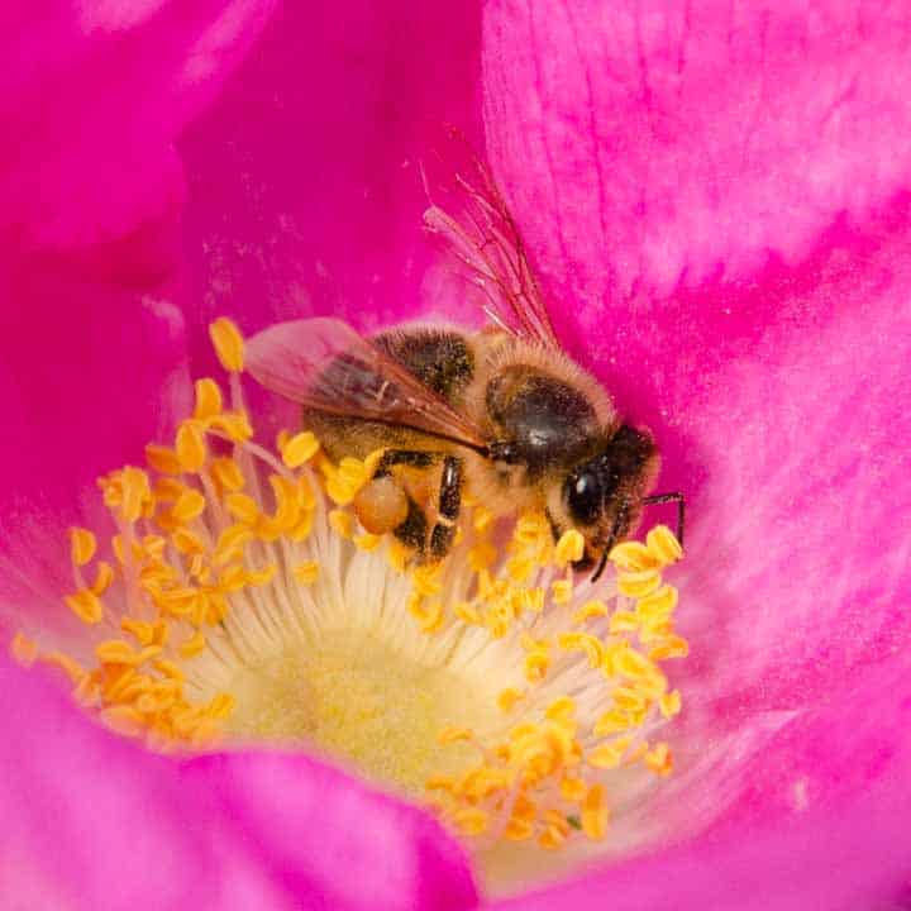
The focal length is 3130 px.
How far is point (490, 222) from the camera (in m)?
0.114
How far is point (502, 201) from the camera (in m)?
0.115
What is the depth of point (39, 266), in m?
0.110
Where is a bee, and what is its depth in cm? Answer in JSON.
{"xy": [471, 405], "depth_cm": 10.7}
